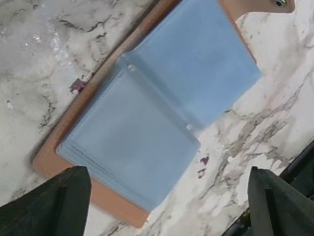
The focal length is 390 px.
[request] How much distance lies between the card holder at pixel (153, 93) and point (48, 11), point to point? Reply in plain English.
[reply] I'd say 3 inches.
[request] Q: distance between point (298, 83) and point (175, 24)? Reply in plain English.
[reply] They're about 8 inches apart.
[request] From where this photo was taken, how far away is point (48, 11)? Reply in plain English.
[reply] Point (48, 11) sits about 8 inches away.
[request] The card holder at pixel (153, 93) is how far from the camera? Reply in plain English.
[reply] About 10 inches.
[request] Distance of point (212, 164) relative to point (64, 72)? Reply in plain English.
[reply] About 6 inches, straight-line.
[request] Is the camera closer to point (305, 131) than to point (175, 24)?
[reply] nope
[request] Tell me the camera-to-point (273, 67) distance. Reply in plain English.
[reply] The depth is 14 inches.
